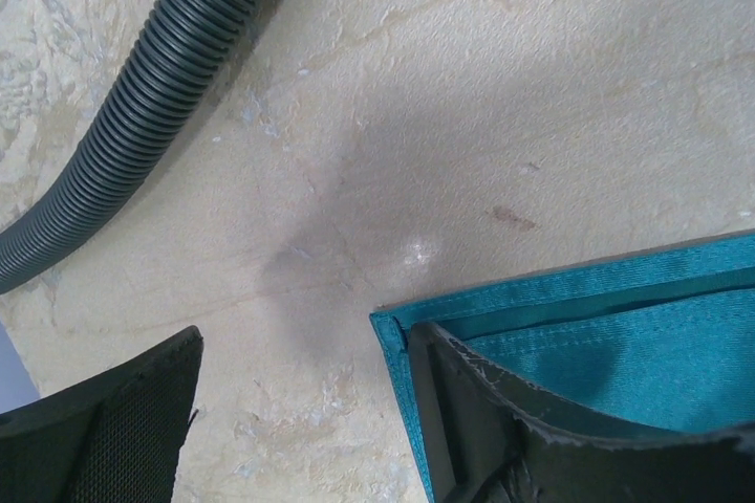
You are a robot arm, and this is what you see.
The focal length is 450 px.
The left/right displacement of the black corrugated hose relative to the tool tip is 3.5 centimeters left.
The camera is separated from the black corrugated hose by 13.4 centimeters.
